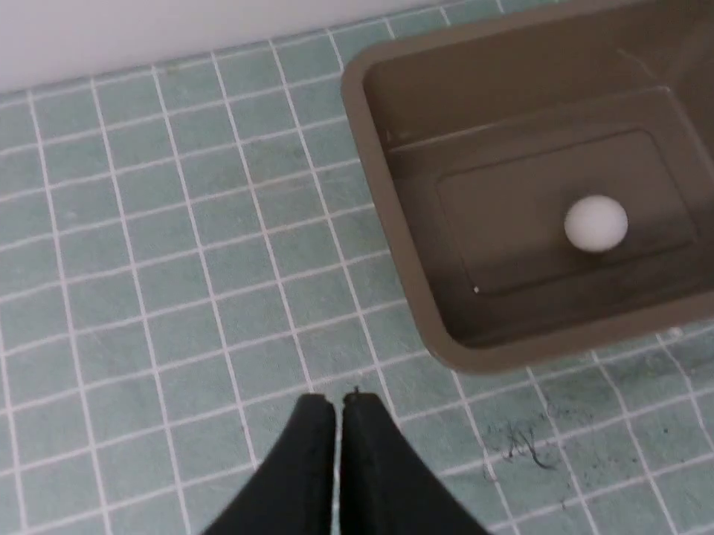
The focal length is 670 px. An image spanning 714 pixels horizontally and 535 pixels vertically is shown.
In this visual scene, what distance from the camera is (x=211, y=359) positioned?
44.5cm

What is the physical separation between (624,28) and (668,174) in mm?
115

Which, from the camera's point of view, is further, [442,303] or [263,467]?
[442,303]

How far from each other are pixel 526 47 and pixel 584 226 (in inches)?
4.96

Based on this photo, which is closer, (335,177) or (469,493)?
(469,493)

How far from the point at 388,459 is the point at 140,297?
0.398 metres

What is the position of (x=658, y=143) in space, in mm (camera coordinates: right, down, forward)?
(228, -94, 525)

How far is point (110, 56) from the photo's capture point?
51.3 centimetres

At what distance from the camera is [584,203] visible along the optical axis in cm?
47.1

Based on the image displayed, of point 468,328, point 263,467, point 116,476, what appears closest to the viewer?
point 263,467

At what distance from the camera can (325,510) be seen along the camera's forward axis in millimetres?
82

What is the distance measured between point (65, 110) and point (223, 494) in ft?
1.025

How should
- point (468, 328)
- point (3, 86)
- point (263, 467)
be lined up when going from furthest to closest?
1. point (3, 86)
2. point (468, 328)
3. point (263, 467)

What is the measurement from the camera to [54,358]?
0.437m

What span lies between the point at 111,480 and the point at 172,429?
47 mm

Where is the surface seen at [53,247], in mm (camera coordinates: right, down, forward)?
(-215, -14, 467)

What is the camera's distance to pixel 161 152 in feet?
1.645

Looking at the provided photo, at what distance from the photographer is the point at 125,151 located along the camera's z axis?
0.499 meters

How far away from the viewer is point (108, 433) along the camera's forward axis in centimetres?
42.2

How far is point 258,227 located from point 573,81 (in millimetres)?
257

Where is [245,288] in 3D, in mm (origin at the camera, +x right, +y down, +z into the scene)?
(-78, 15, 465)

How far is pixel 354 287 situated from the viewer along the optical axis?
471mm

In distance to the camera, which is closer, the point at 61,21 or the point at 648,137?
the point at 61,21
